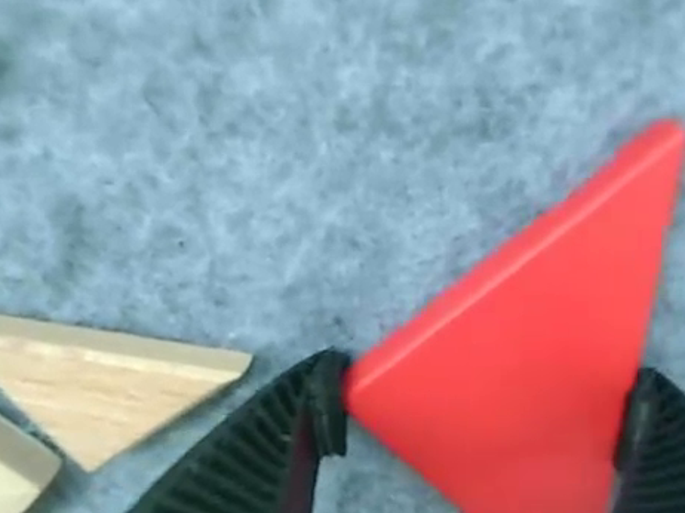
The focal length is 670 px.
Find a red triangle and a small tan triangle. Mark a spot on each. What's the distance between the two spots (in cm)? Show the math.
Red triangle: pixel (497, 390), depth ≈ 10.7 cm
Small tan triangle: pixel (98, 389), depth ≈ 10.8 cm
Offset in the image plane ≈ 6.4 cm
Depth offset = 10.8 - 10.7 = 0.1 cm
Straight-line distance = √(offset in the image plane² + depth offset²) = √(6.4² + 0.1²) = 6.4 cm
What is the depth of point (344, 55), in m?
0.097
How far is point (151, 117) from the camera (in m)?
0.101
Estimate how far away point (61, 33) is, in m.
0.096
